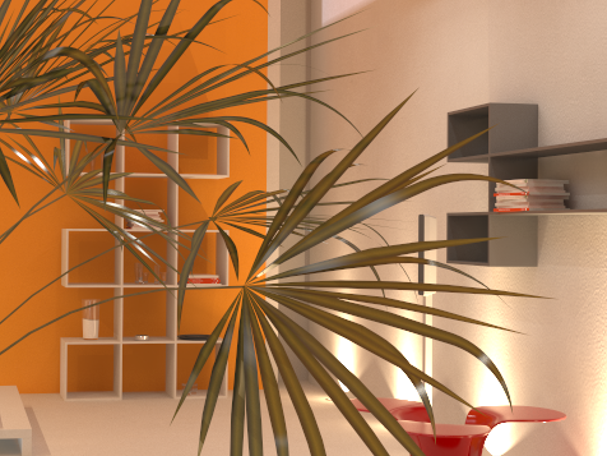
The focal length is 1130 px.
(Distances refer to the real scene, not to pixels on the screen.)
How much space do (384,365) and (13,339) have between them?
271 centimetres

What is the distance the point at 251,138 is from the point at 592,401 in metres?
4.12

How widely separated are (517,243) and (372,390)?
7.99 feet

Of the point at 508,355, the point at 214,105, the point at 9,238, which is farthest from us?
the point at 9,238

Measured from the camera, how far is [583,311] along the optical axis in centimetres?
526

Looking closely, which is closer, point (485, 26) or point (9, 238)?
point (485, 26)

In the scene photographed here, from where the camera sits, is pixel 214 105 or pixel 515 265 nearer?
pixel 214 105

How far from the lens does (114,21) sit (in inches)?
329

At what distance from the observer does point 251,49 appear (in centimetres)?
866

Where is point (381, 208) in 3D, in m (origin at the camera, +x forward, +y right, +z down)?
(2.39, 0.16, -0.04)

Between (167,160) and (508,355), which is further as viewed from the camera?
(167,160)

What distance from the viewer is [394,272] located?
7406 millimetres

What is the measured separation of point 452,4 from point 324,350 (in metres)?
4.65

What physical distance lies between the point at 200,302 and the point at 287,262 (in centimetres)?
101

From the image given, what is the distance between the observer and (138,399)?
8049 mm

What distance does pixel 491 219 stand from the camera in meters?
5.58

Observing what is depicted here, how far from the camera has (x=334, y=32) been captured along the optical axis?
8.57 metres

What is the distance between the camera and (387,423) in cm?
216

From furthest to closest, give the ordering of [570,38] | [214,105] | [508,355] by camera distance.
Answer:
[508,355], [570,38], [214,105]

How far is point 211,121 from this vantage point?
3.00 metres

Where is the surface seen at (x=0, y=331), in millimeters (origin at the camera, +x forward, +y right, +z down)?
(8108, -2212, 759)

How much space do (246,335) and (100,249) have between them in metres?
6.15

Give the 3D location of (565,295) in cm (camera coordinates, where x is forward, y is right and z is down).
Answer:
(541, 120, 31)
